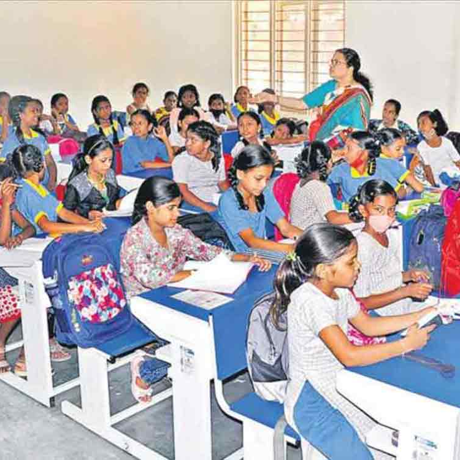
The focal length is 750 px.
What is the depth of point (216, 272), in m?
3.336
